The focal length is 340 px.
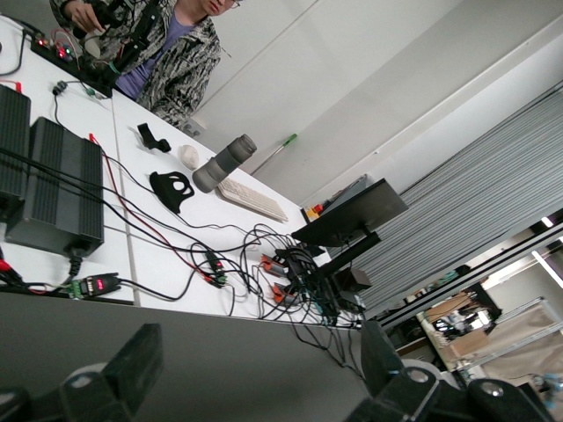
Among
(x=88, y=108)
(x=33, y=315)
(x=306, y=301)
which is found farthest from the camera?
(x=306, y=301)

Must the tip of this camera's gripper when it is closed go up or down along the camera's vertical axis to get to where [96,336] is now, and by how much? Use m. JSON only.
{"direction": "down", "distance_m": 0.120}

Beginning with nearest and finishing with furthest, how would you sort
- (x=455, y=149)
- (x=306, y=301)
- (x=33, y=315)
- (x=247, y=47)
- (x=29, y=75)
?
(x=33, y=315)
(x=29, y=75)
(x=306, y=301)
(x=247, y=47)
(x=455, y=149)

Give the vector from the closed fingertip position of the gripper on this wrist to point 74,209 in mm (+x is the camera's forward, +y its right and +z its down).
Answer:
(377, -326, -70)

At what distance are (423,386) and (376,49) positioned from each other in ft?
9.023

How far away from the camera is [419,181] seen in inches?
106.72

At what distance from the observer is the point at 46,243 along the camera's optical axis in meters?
0.512

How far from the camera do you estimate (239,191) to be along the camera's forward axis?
125.2 centimetres

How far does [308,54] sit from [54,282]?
221.4 centimetres

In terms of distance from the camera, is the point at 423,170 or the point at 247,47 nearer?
the point at 247,47

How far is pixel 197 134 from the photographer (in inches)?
97.19

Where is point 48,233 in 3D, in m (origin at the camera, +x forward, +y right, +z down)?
(0.500, -0.349, 0.028)

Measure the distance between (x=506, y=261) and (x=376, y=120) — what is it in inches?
58.99

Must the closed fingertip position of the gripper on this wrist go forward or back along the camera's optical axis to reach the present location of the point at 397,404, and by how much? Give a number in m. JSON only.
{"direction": "back", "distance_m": 0.078}

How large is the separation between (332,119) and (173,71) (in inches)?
61.15

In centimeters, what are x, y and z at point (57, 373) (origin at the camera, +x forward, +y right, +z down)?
(43.6, -29.2, 20.5)

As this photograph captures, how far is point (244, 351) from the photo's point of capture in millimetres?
761

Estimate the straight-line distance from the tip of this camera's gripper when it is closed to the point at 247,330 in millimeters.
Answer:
689

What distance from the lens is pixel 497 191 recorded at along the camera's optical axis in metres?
2.343

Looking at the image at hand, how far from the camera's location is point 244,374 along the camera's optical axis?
0.712 m

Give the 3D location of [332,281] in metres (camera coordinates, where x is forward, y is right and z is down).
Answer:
(1.401, 0.200, 0.275)

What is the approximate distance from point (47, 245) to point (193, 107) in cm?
113.1

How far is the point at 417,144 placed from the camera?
2.324m

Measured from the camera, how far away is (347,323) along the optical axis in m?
1.365

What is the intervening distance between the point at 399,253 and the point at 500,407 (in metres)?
2.676

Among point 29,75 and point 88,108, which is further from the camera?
point 88,108

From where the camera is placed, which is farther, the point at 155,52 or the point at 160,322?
the point at 155,52
